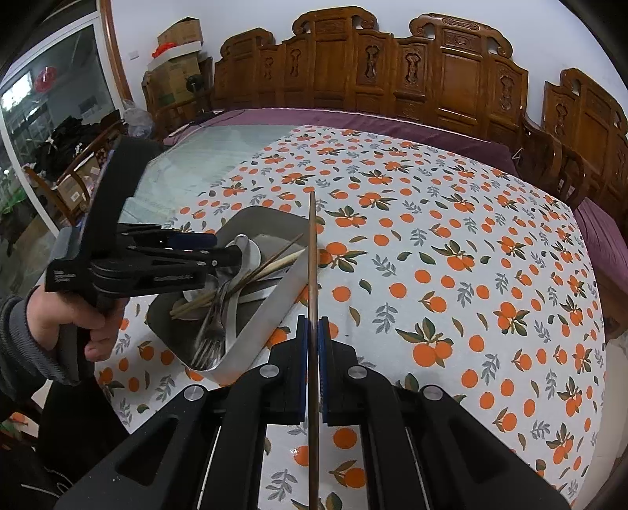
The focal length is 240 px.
Prompt: the depth at the long brown chopstick at (312, 255)? Round it. Tell me briefly.
Response: About 15 centimeters from the camera.

Prompt: In the actual world, the long brown chopstick at (312, 255) is how far from the tray at (247, 341)? Round it. Tell me briefly.
Response: I get 11 centimeters.

Prompt: distance camera the tray at (247, 341)
Round it. Tell me briefly.
Response: About 21 centimeters from the camera.

Prompt: As seen in the photo, which lies farther from the camera: point (464, 401) or point (504, 286)? Tell me briefly.
Response: Farther: point (504, 286)

Prompt: Point (247, 71): how much farther than point (417, 224)? Round it. Tell me briefly.
Response: 92 centimeters farther.

